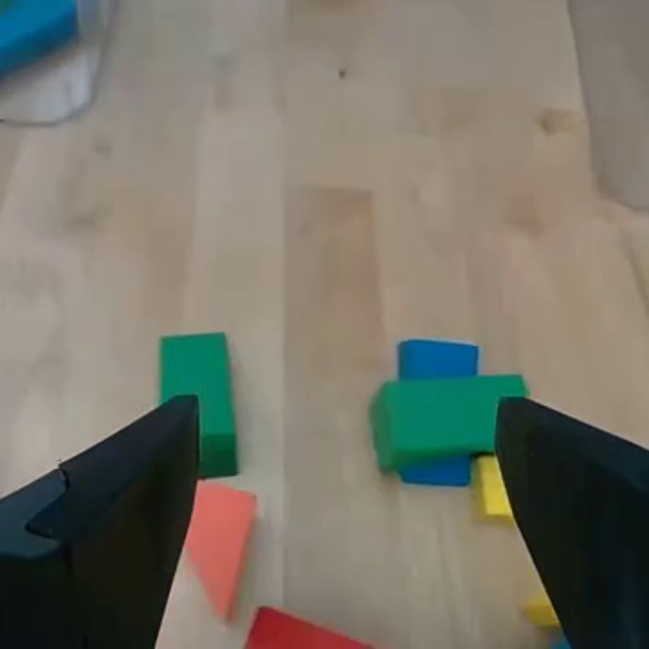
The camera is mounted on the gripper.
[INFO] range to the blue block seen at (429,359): 24.6 cm
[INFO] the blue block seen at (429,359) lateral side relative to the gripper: right
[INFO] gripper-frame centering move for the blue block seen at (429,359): right by 4.5 cm, then down by 4.0 cm
